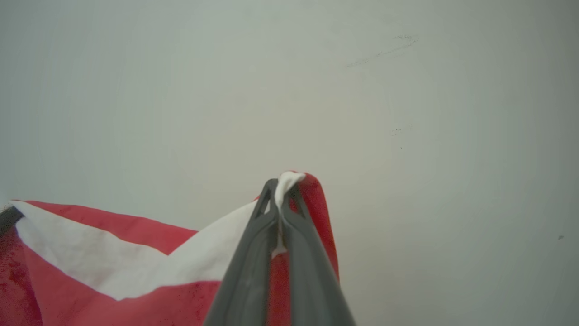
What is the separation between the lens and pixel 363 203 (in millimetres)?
385

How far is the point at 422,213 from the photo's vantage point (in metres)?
0.354

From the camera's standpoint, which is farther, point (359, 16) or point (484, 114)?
point (359, 16)

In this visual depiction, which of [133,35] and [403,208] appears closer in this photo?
[403,208]

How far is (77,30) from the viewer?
44.6 cm

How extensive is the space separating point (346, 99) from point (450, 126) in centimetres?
16.3

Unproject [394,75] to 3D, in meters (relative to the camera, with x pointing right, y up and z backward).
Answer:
(0.164, 0.165, -0.346)

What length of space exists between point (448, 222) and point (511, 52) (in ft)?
0.861

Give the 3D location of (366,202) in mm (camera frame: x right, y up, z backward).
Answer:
(132, -37, -382)

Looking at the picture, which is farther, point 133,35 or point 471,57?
point 133,35

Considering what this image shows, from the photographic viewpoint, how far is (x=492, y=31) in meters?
0.304

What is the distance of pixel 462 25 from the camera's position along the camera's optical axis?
31.2 cm

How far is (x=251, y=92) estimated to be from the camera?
43.8 centimetres

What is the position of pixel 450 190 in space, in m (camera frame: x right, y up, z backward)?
(0.248, -0.015, -0.337)

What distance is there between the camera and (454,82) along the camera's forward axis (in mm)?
324

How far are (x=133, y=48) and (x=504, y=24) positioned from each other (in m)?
0.634

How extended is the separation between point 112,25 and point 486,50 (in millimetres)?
670

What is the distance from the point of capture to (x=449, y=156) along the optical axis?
33.4 cm

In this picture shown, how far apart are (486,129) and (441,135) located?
0.062 m

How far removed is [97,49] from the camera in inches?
17.25

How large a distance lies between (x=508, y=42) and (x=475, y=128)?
129 millimetres
